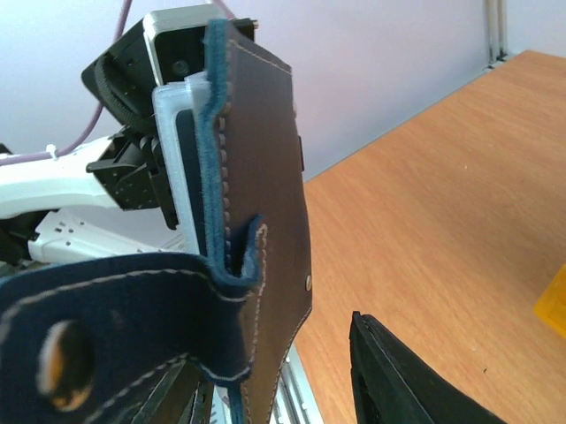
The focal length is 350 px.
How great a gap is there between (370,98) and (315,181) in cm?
23.1

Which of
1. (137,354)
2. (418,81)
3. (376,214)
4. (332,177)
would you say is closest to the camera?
(137,354)

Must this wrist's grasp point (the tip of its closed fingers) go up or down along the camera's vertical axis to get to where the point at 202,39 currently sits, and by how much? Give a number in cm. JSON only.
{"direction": "up", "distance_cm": 11.9}

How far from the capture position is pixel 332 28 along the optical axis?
67.4 centimetres

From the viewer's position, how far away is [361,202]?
2.116 feet

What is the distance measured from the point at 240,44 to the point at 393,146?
675 mm

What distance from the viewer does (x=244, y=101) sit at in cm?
9.2

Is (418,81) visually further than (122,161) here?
Yes

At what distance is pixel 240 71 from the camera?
8.9 centimetres

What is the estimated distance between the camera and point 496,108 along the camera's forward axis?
655mm

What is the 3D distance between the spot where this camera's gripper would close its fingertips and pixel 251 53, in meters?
0.077

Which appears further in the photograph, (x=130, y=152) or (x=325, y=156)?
(x=325, y=156)

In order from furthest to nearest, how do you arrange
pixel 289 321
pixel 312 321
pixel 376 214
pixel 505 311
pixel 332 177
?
pixel 332 177, pixel 376 214, pixel 312 321, pixel 505 311, pixel 289 321

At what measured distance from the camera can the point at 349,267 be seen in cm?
55.9

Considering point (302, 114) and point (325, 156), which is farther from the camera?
point (325, 156)

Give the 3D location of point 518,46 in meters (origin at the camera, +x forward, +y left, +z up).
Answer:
(0.748, -0.518, 0.355)

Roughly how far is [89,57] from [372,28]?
530 mm

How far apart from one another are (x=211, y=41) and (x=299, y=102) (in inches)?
26.98

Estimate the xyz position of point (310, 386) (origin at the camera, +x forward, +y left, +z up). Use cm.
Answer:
(45.9, -4.0, -23.5)

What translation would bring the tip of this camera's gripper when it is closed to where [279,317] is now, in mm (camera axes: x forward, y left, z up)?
(22, 1, -3)

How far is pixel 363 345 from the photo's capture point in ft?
0.272

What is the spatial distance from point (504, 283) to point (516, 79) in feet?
1.545

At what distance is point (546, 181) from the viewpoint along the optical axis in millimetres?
507

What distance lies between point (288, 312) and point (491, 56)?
3.010ft

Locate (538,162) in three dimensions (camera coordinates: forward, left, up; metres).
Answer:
(0.534, -0.400, 0.072)

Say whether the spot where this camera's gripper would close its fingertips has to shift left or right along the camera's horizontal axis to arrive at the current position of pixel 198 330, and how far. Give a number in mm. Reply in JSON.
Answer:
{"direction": "left", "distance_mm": 19}

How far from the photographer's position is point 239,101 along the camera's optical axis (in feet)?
0.291
